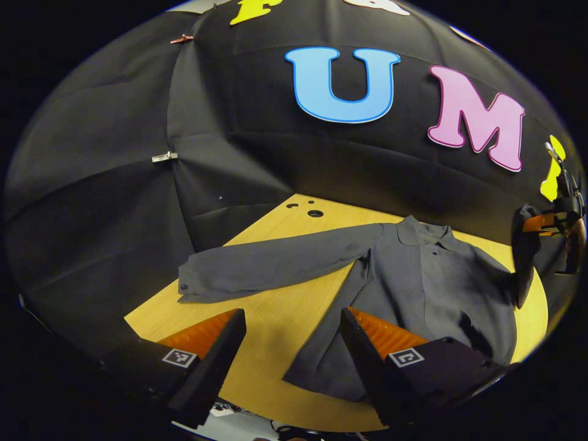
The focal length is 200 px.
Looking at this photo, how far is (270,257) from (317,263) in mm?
106

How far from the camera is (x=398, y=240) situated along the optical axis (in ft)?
1.608

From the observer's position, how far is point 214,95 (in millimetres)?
571

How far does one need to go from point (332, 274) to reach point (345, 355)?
0.680ft

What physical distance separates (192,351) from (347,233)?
50.1cm

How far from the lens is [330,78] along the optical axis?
0.412m

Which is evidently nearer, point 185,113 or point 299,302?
point 299,302

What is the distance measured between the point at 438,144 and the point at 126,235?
1046mm

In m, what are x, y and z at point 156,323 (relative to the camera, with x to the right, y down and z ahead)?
(-0.241, 0.203, 0.233)

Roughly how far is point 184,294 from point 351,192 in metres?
0.612

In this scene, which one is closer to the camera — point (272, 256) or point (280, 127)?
point (272, 256)

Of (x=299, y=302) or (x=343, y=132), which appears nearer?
(x=299, y=302)

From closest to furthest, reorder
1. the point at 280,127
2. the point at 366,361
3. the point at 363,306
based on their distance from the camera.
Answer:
the point at 366,361
the point at 363,306
the point at 280,127

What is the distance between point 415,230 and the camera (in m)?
0.524

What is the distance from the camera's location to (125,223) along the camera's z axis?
1.646 ft

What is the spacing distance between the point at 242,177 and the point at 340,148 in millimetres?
406

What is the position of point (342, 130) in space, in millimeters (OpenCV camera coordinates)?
(145, -306, 516)

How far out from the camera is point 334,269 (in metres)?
0.402

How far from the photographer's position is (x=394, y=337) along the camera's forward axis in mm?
88

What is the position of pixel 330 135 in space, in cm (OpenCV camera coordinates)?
(11.2, -29.9, 54.5)

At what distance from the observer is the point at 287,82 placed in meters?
0.470

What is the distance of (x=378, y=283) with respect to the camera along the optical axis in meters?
0.355

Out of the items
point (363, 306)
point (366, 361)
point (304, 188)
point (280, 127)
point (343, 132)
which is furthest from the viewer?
point (304, 188)
